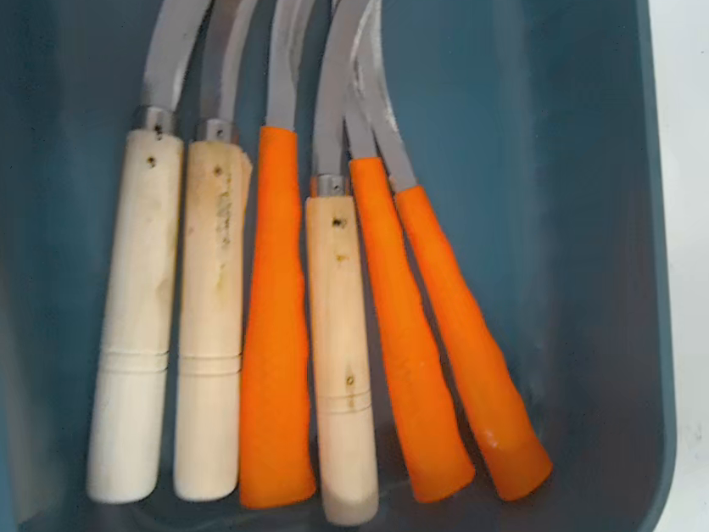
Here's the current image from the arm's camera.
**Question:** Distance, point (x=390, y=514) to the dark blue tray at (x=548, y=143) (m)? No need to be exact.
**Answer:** 0.18 m

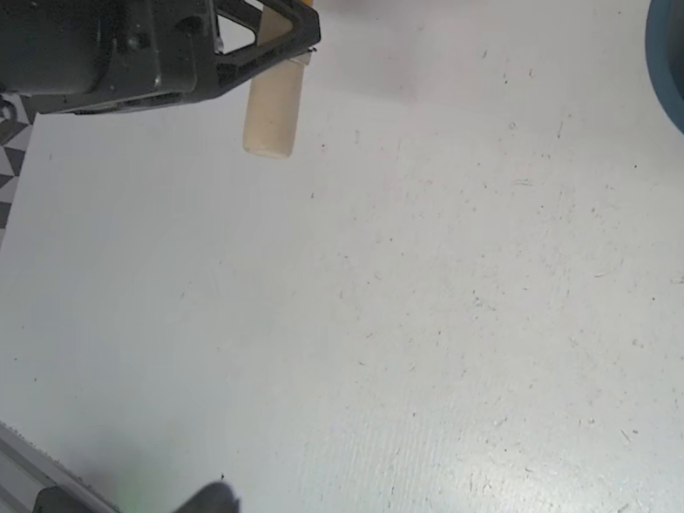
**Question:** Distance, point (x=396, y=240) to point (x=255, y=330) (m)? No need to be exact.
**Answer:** 0.12 m

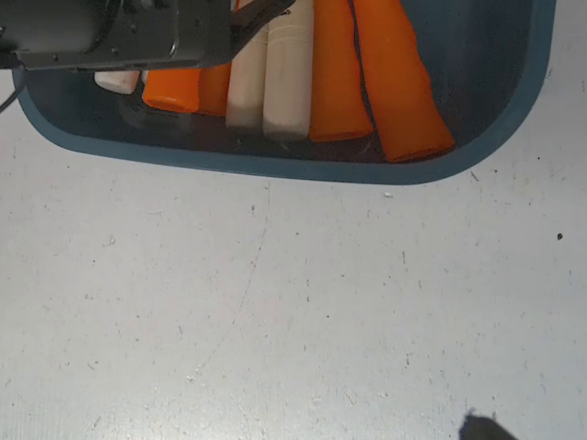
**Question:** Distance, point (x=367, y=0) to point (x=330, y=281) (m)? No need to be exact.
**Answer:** 0.14 m

